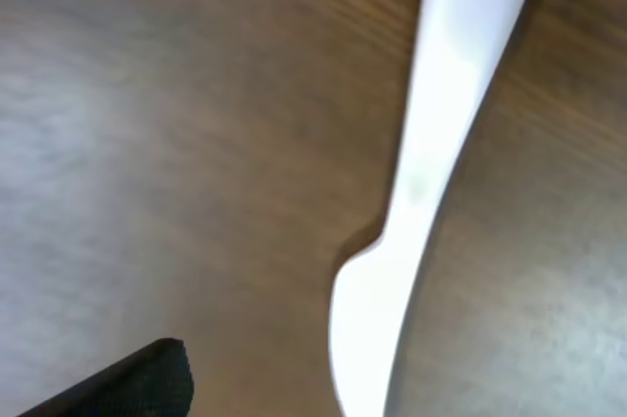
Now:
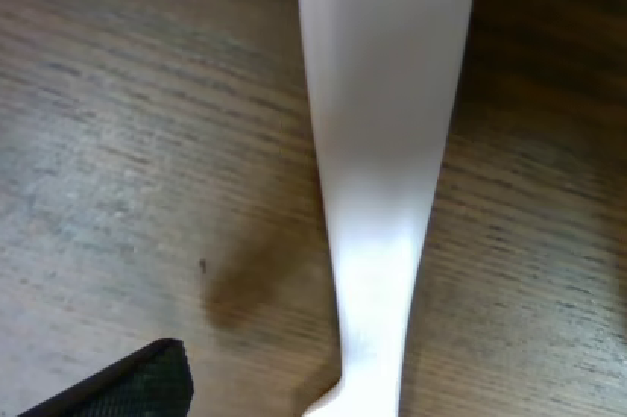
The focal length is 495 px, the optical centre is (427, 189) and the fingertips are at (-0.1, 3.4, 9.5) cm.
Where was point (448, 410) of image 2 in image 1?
[455, 274]
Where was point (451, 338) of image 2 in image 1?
[471, 211]
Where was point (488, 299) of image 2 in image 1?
[507, 184]
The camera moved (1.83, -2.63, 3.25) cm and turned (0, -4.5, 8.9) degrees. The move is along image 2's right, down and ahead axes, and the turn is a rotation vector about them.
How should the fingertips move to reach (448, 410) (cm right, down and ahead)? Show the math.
Match in image 1: (455, 274)
Lens distortion: small
Corrected for the turn = (455, 274) rotated by (0, 4.5, -8.9) degrees = (507, 266)
Shift in y = 266 - 410 = -144 px
Pixels from centre = 266 - 189 = 77 px
Depth = (focal length * move down - pixels from centre * move ahead) / shift = (495 * (-2.63) - 77 * 3.25) / (-144) = (-1301.85 - 250.25) / (-144) = -1552.1 / (-144) = 10.8 cm
Right of the camera = (x - centre x) * depth / focal length = (448 - 427) * 10.8 / 495 = 0.5 cm
Down from the camera = (y - centre y) * depth / focal length = (410 - 189) * 10.8 / 495 = 4.8 cm
From the fingertips = (right, down, depth) - fingertips = (0.5, 4.8, 10.8) - (-0.1, 3.4, 9.5) = (0.6, 1.4, 1.3) cm
Between the fingers? no
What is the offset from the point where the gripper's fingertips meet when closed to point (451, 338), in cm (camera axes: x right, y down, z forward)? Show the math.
Match in image 1: (471, 211)
Lens distortion: small
Corrected for the turn = (471, 211) rotated by (0, 4.5, -8.9) degrees = (513, 201)
Shift in y = 201 - 338 = -137 px
Pixels from centre = 201 - 189 = 12 px
Depth = (focal length * move down - pixels from centre * move ahead) / shift = (495 * (-2.63) - 12 * 3.25) / (-137) = (-1301.85 - 39) / (-137) = -1340.85 / (-137) = 9.8 cm
Right of the camera = (x - centre x) * depth / focal length = (451 - 427) * 9.8 / 495 = 0.5 cm
Down from the camera = (y - centre y) * depth / focal length = (338 - 189) * 9.8 / 495 = 2.9 cm
From the fingertips = (right, down, depth) - fingertips = (0.5, 2.9, 9.8) - (-0.1, 3.4, 9.5) = (0.6, -0.5, 0.3) cm
Between the fingers? yes
